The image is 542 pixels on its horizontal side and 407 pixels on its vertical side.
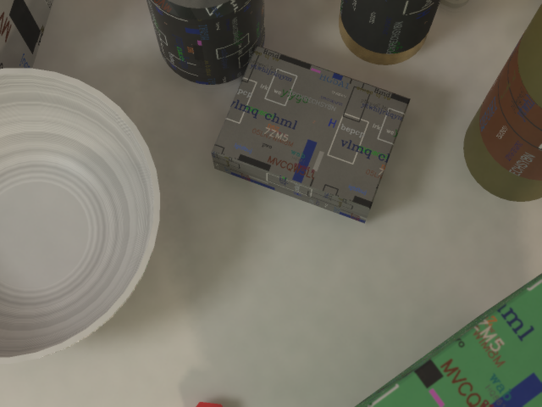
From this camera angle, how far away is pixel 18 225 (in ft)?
1.589

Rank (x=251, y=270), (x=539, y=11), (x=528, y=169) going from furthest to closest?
(x=251, y=270) > (x=528, y=169) > (x=539, y=11)

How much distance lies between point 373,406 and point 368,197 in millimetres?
212

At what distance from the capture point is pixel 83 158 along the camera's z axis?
0.487m

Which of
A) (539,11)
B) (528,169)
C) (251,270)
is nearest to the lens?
(539,11)

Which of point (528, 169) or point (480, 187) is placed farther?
point (480, 187)

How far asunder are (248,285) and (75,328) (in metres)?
0.094

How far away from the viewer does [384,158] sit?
468 millimetres

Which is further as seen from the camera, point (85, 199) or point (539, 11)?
point (85, 199)

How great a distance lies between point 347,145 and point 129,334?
0.153m

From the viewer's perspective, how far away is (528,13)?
52.3cm

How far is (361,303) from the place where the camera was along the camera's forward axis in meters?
0.476

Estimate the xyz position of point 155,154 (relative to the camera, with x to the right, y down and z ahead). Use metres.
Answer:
(-0.065, -0.027, 0.500)

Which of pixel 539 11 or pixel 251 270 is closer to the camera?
pixel 539 11

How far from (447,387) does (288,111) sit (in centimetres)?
24.0

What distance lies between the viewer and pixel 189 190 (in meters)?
0.494

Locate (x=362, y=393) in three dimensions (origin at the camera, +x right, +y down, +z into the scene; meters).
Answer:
(0.048, 0.099, 0.464)

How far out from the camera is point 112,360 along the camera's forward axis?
468 mm

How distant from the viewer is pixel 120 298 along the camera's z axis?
0.422 m

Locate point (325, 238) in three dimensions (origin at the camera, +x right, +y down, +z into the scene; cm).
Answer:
(3.0, 1.9, 48.6)

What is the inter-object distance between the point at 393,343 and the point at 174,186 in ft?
0.482

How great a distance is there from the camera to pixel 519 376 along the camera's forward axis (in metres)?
0.263

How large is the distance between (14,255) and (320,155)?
0.173 meters
